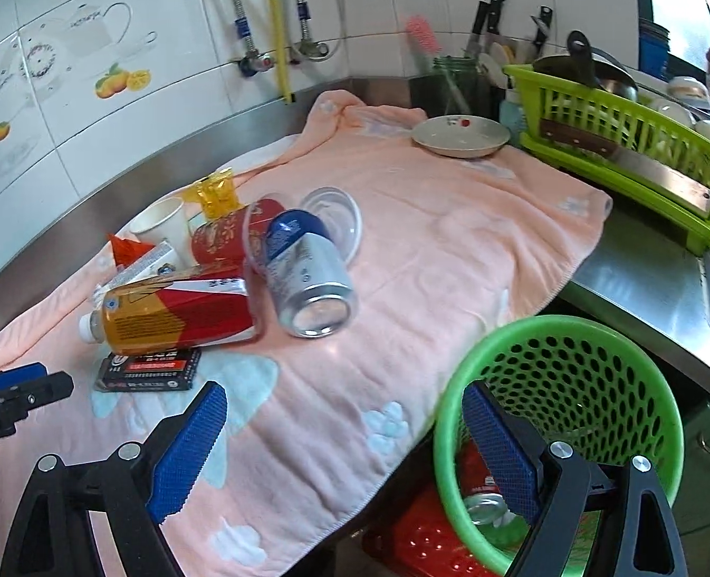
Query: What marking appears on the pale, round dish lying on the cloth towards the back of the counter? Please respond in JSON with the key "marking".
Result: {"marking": "small red motifs"}
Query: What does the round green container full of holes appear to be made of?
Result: It appears to be made of plastic.
Query: how about the plate at (458, 135), is it farther than 1 m from the camera
Result: No
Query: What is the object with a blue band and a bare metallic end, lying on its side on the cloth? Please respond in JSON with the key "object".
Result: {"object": "drink can"}
